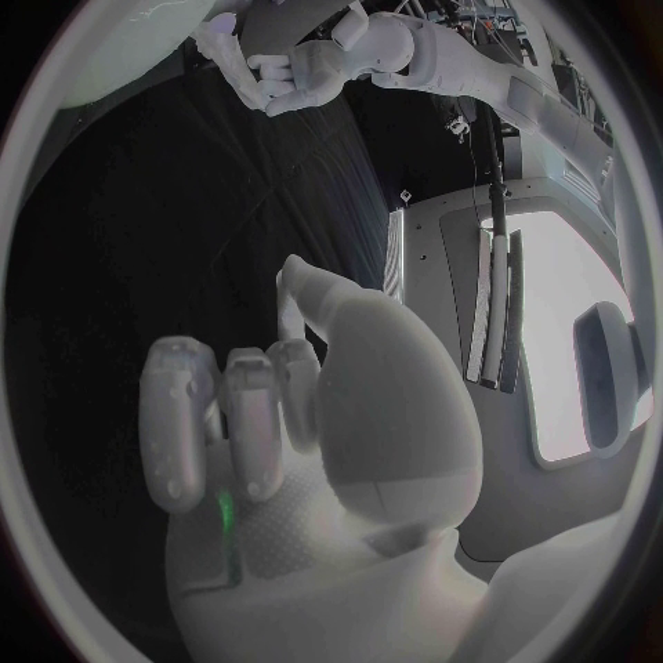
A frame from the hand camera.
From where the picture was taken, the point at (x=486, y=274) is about 0.40 m away.
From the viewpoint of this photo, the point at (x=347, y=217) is 1.31 m away.
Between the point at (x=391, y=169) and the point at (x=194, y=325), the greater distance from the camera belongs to the point at (x=391, y=169).
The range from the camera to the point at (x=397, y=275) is 1.80 m.
